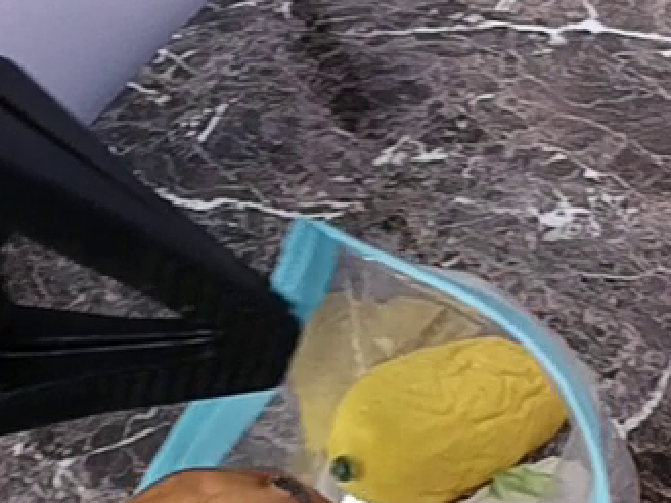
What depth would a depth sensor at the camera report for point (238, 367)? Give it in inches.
4.8
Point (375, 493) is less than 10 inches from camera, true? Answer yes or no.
Yes.
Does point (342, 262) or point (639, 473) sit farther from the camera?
point (639, 473)
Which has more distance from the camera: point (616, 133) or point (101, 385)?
point (616, 133)
